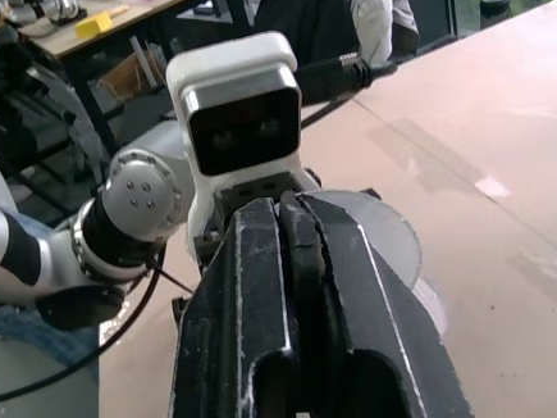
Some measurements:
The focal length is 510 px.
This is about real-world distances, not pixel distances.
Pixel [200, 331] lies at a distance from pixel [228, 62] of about 13.2 cm.
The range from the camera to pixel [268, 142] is 20.0 cm.
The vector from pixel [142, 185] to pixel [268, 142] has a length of 12.5 cm.
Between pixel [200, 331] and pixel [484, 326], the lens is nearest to pixel [200, 331].
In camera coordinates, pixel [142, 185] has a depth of 29.8 cm.
